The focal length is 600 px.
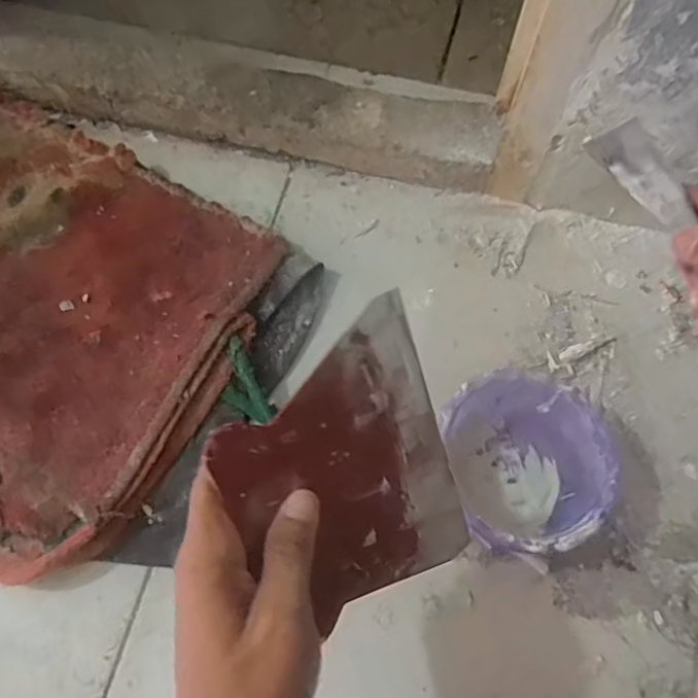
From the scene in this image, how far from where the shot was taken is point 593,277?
1.766 ft

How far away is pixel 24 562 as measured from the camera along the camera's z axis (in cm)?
44.4

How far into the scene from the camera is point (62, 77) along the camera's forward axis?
55.8 centimetres

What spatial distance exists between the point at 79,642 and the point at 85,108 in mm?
473

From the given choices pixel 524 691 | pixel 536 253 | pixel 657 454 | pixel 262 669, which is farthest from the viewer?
pixel 536 253

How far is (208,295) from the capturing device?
0.504m

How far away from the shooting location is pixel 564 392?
448 mm

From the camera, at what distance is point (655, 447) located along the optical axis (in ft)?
1.585

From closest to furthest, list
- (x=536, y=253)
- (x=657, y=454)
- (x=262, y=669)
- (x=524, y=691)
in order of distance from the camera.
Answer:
(x=262, y=669) < (x=524, y=691) < (x=657, y=454) < (x=536, y=253)

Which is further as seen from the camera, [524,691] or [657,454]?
[657,454]

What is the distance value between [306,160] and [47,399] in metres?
0.314

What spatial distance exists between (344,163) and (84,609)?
427 millimetres

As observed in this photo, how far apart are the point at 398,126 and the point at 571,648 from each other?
44.3cm

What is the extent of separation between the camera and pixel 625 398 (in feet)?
1.632

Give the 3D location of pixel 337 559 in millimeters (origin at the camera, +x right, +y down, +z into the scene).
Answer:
(-6, 110, 313)

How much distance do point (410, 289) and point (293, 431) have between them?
27.8 cm

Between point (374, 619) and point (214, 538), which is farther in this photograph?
point (374, 619)

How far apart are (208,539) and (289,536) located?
0.119 ft

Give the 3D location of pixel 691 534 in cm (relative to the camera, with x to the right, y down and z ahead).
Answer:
(26.2, 14.2, 46.1)

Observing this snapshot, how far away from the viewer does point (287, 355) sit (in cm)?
51.4

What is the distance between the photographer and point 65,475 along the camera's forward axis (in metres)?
0.455

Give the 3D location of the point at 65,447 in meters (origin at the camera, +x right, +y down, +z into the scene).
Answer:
(-0.218, 0.076, 0.462)

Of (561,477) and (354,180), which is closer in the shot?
(561,477)
